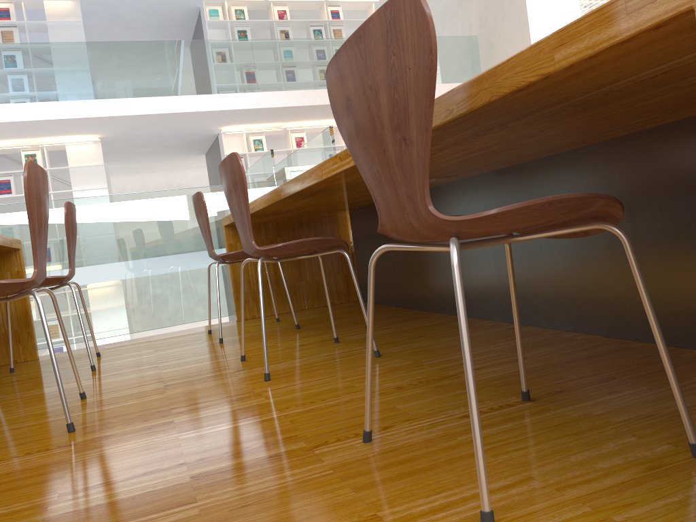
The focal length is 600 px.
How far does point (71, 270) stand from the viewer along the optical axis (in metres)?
2.51

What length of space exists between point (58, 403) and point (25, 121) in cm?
656

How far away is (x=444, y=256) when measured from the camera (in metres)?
2.59

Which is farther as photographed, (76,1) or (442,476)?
(76,1)

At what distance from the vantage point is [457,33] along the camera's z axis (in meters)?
10.3

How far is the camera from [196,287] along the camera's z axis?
346 cm

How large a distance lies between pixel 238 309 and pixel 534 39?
680 centimetres

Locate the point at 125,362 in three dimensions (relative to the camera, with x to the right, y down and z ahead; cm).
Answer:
(-93, 43, 252)

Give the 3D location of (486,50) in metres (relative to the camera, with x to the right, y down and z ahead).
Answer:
(2.16, -3.28, 9.41)

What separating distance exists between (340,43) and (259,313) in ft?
20.7

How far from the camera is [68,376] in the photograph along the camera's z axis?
2.37 m

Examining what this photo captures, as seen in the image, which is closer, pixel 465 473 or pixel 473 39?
pixel 465 473

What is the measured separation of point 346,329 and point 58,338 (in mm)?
1621

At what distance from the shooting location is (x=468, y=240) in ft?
7.83

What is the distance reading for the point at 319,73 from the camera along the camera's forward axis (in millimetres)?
8676

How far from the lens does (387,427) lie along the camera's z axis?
1208mm

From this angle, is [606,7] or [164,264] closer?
[606,7]

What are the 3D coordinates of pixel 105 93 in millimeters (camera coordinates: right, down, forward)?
(-3095, -2140, 7700)

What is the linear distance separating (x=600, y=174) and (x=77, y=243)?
2639mm

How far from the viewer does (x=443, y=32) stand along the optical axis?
10.7 meters

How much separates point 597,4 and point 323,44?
369 cm

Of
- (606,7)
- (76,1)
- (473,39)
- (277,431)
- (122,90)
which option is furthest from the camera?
(473,39)

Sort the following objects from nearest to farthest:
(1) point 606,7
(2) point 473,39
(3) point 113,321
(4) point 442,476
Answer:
(1) point 606,7 < (4) point 442,476 < (3) point 113,321 < (2) point 473,39
